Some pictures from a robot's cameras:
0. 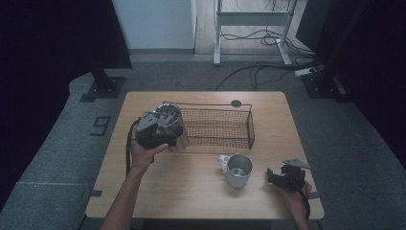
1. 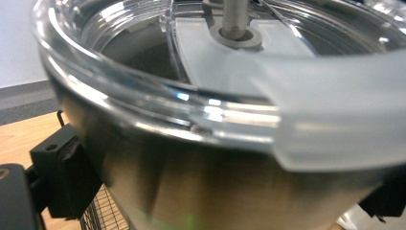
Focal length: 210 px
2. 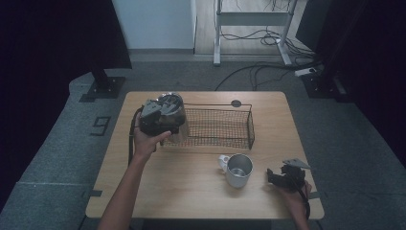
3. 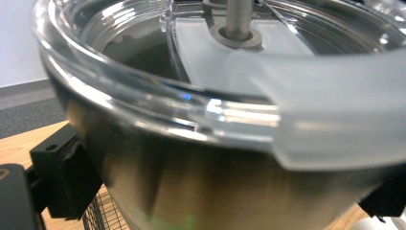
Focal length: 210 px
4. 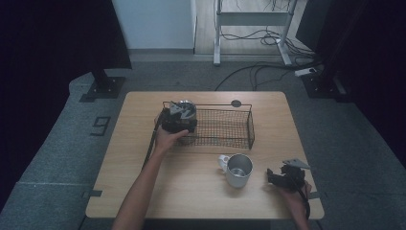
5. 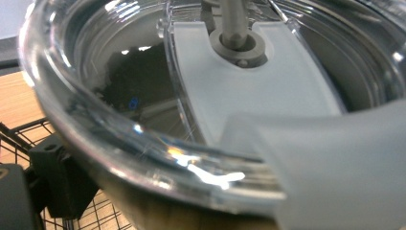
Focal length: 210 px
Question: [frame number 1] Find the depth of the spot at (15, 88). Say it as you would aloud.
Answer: Five feet.

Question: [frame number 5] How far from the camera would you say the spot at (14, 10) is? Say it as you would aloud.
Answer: Four feet.

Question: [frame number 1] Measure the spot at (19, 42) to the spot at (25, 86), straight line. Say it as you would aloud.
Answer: One foot.

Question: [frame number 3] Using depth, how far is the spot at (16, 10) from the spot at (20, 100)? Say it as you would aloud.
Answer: Two feet.

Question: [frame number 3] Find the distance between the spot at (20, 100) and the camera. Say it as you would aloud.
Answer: Five feet.

